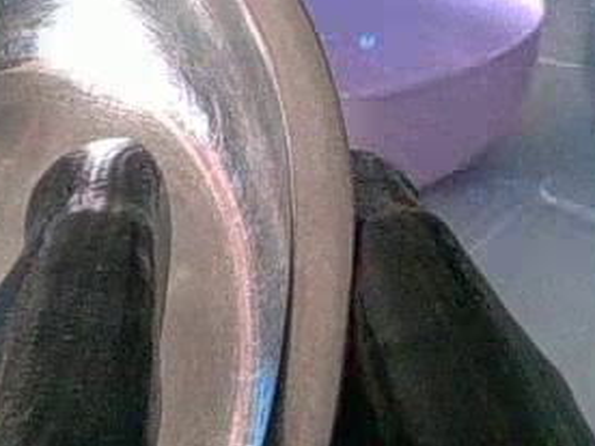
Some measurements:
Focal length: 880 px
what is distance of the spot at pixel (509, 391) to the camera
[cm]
6.7 centimetres
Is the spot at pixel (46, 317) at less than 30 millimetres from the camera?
no
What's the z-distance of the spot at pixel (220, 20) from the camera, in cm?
10.7 centimetres
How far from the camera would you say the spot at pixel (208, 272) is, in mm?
116 millimetres
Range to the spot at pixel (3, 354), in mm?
64 millimetres
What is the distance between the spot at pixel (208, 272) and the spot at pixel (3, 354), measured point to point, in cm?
5.4 centimetres
